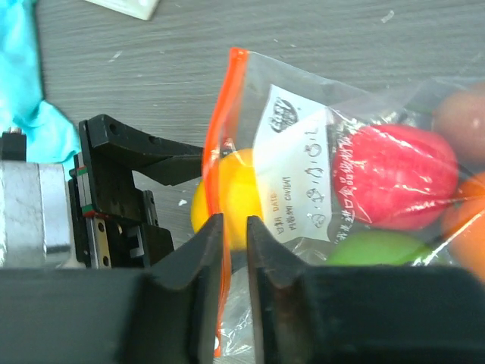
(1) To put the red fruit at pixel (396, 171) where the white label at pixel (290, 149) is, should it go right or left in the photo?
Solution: left
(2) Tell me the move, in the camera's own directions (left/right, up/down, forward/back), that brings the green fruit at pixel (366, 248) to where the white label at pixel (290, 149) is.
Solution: 4.5 centimetres to the left; 6.4 centimetres up; 1.8 centimetres forward
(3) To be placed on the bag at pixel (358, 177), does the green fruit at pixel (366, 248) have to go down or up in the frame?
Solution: up
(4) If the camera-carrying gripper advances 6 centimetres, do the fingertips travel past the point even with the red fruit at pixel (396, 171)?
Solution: yes
